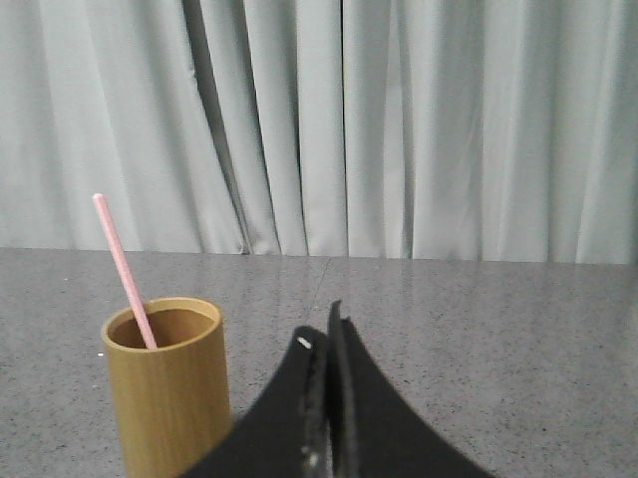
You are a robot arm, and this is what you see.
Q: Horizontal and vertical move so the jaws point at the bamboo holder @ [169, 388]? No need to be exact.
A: Left by 4 inches / down by 6 inches
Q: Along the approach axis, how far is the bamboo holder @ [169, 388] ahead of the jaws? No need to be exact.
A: Approximately 6 inches
